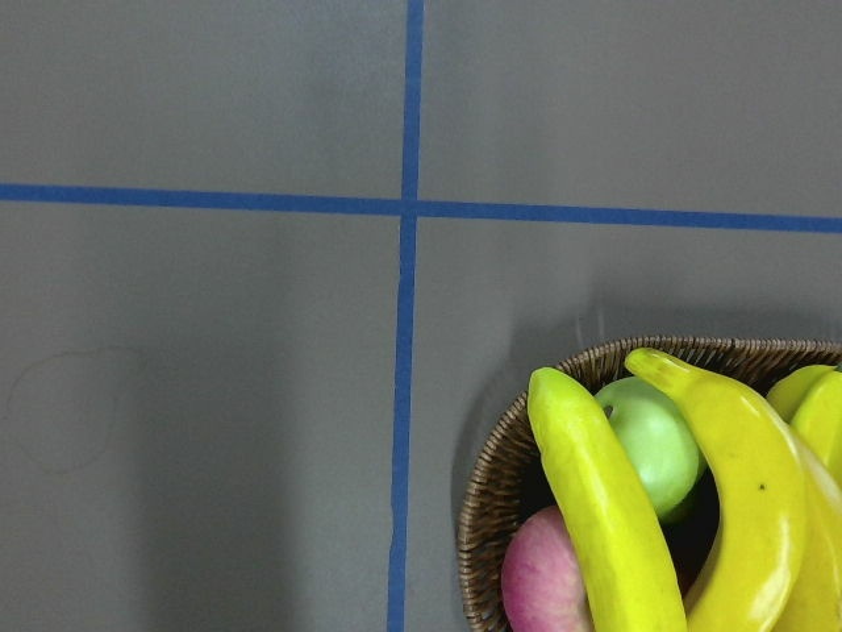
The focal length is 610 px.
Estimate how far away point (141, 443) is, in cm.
35.9
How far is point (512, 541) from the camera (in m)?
0.328
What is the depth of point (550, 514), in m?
0.323
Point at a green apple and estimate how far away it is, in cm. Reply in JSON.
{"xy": [653, 433], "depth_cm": 30.9}
